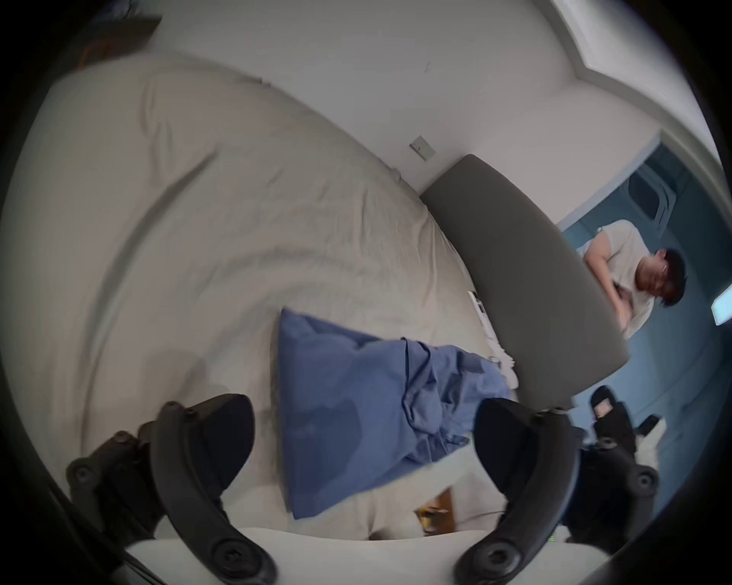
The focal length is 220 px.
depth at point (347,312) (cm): 26
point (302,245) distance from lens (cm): 27
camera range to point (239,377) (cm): 14
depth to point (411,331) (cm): 35
